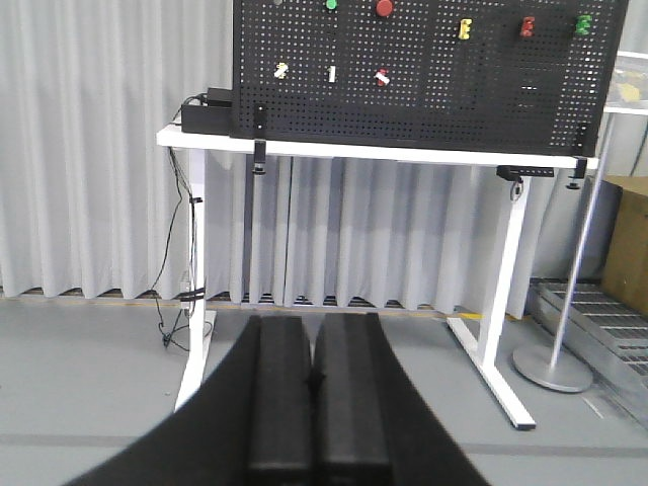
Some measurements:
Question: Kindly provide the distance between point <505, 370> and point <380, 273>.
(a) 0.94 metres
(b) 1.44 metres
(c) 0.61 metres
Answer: (c) 0.61 metres

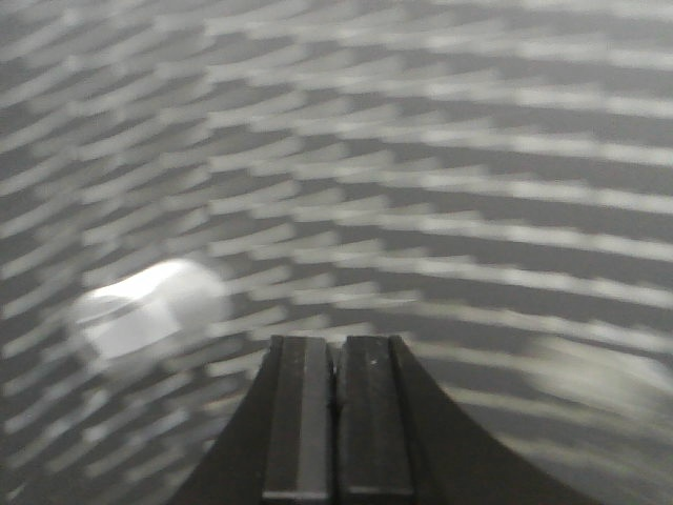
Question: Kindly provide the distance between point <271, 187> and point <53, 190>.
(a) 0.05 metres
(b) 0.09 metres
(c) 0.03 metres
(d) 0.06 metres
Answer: (b) 0.09 metres

